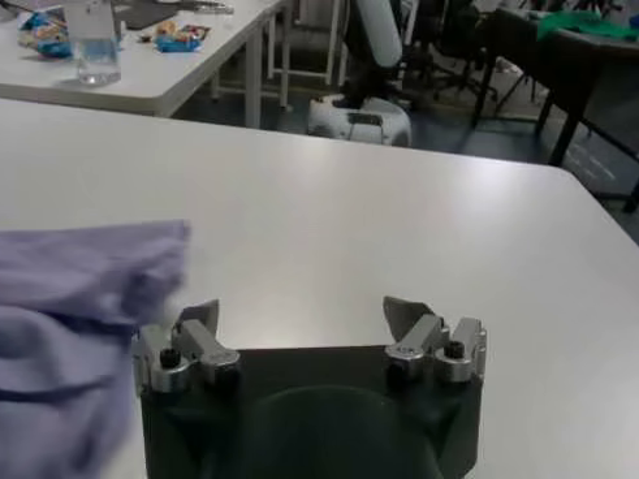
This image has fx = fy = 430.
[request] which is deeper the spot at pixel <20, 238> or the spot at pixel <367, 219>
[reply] Out of the spot at pixel <20, 238> and the spot at pixel <367, 219>, the one further from the camera is the spot at pixel <367, 219>.
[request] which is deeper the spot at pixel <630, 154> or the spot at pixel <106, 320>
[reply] Out of the spot at pixel <630, 154> and the spot at pixel <106, 320>, the one further from the camera is the spot at pixel <630, 154>.
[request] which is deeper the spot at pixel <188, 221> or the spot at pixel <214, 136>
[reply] Out of the spot at pixel <188, 221> and the spot at pixel <214, 136>, the one further from the camera is the spot at pixel <214, 136>.
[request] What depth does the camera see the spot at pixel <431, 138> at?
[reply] Measured from the camera, the spot at pixel <431, 138> is 283.8 centimeters away.
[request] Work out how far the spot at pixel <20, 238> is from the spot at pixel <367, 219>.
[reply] In the real scene, the spot at pixel <20, 238> and the spot at pixel <367, 219> are separated by 31.0 centimeters, point to point.
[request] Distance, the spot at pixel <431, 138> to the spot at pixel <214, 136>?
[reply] A straight line from the spot at pixel <431, 138> to the spot at pixel <214, 136> would be 248.6 centimeters long.
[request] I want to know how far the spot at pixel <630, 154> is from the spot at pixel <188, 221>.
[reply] The real-world distance between the spot at pixel <630, 154> and the spot at pixel <188, 221> is approximately 248.0 centimeters.
